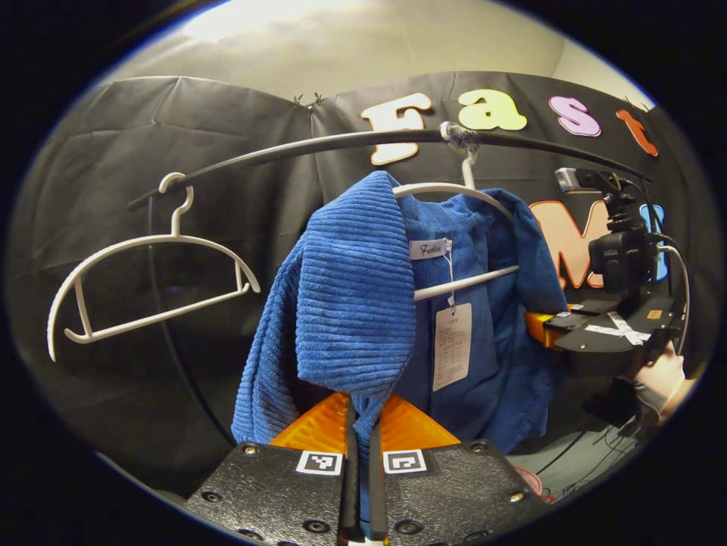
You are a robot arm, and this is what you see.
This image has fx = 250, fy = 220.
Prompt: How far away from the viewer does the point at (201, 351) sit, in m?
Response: Somewhere near 0.468 m.

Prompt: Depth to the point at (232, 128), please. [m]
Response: It's roughly 0.586 m from the lens.

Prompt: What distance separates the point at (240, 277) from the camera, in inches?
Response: Roughly 14.2 in from the viewpoint.

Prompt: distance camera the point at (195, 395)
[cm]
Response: The depth is 24.2 cm.

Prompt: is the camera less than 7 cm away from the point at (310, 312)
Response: No

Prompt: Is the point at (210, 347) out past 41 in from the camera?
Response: No

